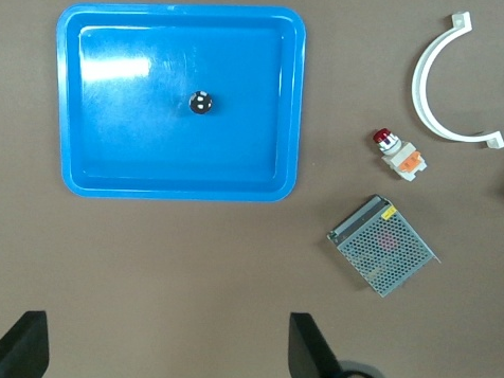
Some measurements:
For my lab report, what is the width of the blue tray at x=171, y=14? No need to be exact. Best guess: 34 centimeters.
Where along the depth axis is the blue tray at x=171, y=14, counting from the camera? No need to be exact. Roughly 54 centimeters from the viewpoint.
